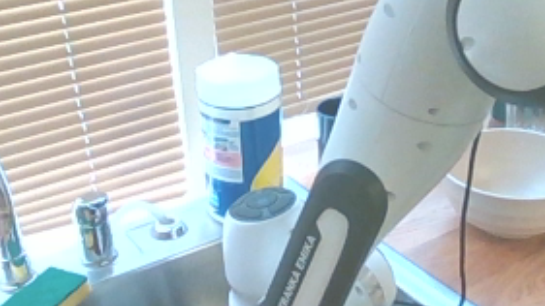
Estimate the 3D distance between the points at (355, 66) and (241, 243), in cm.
23.8
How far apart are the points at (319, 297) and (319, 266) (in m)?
0.028
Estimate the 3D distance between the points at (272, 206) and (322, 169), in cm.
15.9
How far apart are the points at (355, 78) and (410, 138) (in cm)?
6.3
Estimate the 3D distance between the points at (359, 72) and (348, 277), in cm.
15.9
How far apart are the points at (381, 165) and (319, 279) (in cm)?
10.9
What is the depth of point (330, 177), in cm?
57.7
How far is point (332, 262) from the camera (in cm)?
59.4
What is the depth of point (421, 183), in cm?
57.9
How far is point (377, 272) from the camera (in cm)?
71.9
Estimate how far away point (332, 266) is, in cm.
59.5
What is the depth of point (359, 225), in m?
0.573
